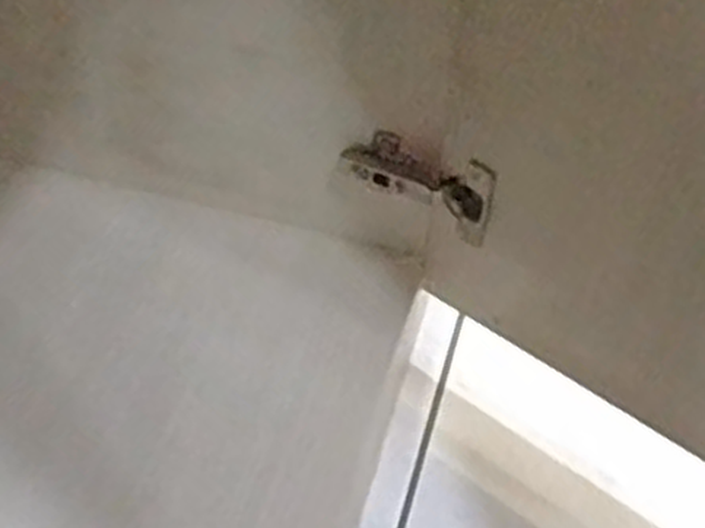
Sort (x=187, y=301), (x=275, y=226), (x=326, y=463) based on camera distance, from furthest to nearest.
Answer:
1. (x=275, y=226)
2. (x=187, y=301)
3. (x=326, y=463)

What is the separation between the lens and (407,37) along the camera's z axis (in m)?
0.585

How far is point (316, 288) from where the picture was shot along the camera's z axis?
2.267ft

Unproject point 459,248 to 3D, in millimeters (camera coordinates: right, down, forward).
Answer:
(72, -10, 661)

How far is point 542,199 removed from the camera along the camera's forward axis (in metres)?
0.600

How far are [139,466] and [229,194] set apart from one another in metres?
0.240

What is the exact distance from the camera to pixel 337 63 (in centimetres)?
62.3

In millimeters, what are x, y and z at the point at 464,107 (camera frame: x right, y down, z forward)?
(69, -96, 595)

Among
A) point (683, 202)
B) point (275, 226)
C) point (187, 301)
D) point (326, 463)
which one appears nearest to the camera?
point (683, 202)

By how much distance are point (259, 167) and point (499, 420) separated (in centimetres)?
25.9

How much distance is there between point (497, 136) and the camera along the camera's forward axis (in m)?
0.596

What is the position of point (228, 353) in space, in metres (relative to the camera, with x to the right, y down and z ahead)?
(-0.080, 0.058, 0.630)

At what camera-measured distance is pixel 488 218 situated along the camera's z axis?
2.081 feet

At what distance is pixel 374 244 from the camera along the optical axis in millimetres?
708

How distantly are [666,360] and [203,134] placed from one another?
353 mm

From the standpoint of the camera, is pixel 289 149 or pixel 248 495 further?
pixel 289 149

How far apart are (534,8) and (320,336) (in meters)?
0.258

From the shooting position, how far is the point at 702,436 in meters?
0.603

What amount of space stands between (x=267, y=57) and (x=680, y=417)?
35.1cm

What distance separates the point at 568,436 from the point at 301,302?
22.2 cm

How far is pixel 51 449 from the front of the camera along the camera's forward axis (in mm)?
569

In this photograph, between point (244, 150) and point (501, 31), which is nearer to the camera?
point (501, 31)

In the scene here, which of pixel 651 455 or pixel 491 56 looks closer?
pixel 491 56
